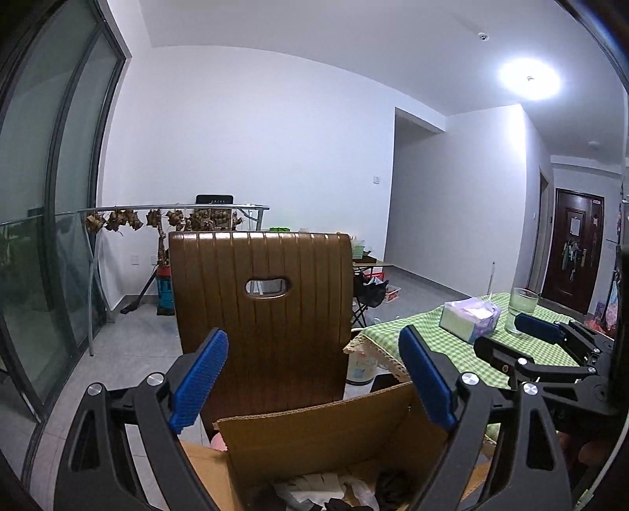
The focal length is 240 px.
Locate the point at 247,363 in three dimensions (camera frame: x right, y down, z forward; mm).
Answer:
(-138, 206, 468)

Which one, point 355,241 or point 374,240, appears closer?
point 355,241

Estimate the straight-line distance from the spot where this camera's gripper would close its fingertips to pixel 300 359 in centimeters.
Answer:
42.8

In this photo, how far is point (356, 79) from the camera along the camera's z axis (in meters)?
2.28

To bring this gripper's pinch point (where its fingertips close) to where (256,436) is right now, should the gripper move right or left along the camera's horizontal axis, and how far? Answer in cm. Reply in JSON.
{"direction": "left", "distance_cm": 7.2}

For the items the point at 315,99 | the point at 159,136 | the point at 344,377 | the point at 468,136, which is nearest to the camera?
the point at 344,377

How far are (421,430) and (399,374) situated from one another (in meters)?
0.11

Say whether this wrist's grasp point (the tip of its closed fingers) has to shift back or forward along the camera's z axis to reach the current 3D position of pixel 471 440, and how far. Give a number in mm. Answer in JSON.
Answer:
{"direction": "back", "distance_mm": 83}

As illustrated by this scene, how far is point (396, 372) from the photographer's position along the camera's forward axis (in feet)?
1.23

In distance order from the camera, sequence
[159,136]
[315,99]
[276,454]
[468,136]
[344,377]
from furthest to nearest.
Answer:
1. [468,136]
2. [315,99]
3. [159,136]
4. [344,377]
5. [276,454]

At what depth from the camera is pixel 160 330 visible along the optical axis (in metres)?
1.63

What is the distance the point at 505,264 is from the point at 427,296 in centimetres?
116.0

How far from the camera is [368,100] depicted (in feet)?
7.91

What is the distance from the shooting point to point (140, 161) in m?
1.68

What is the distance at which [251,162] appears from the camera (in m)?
2.13

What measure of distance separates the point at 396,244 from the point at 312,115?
8.936 feet

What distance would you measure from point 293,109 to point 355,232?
1547 mm

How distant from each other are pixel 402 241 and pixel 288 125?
9.045 ft

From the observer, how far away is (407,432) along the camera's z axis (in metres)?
0.33

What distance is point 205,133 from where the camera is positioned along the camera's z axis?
1.88 m

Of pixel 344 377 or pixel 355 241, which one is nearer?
pixel 344 377

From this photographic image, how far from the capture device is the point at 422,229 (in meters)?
3.58

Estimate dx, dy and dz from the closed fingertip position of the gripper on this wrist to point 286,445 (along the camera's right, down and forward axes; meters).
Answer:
(-0.037, 0.222, 0.142)

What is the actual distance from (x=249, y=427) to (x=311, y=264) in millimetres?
359

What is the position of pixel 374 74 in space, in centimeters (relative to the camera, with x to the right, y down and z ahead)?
(76.7, -234.6, 221.1)

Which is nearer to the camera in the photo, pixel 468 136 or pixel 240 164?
pixel 240 164

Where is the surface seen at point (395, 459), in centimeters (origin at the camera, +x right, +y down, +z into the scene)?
(16.5, 38.4, 34.2)
